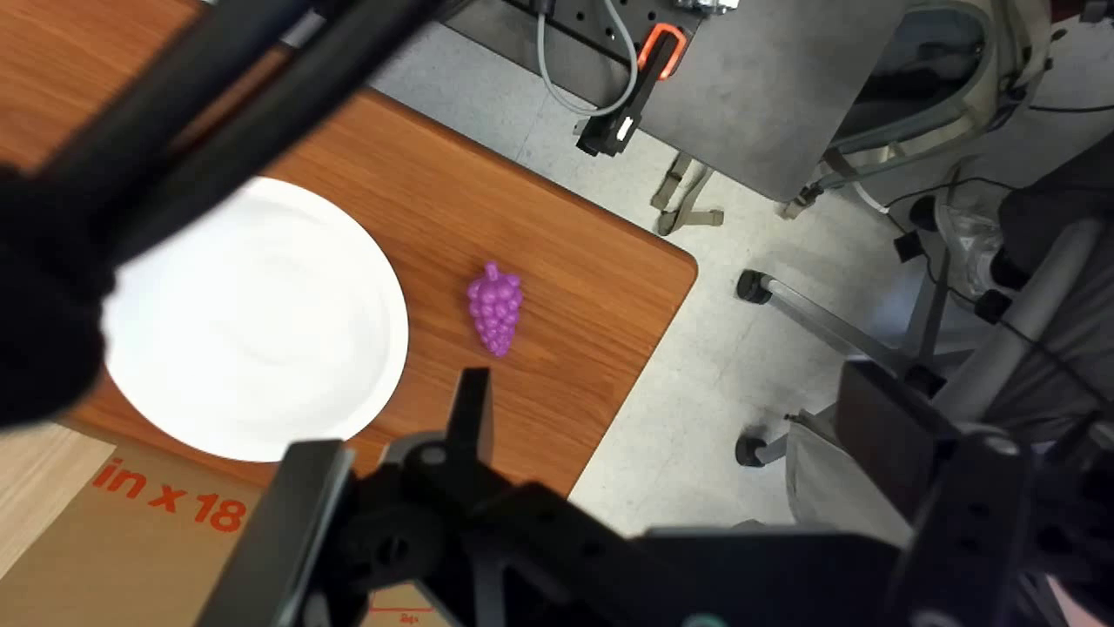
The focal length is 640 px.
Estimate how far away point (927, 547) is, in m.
0.082
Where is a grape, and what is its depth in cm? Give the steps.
Position in the image: (495, 308)
Endpoints: (484, 345), (500, 269)
Span in pixels = sqrt((500 - 484)**2 + (345 - 269)**2) = 78 px
True span ~ 6.5 cm
Distance = focal length * true span / span in pixels = 640 * 6.5 / 78 = 53.3 cm
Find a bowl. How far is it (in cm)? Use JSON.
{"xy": [278, 322], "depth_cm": 50.9}
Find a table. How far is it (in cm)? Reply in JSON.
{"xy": [600, 304], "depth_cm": 54.2}
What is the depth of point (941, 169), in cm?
115.6
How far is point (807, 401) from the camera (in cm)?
154.4
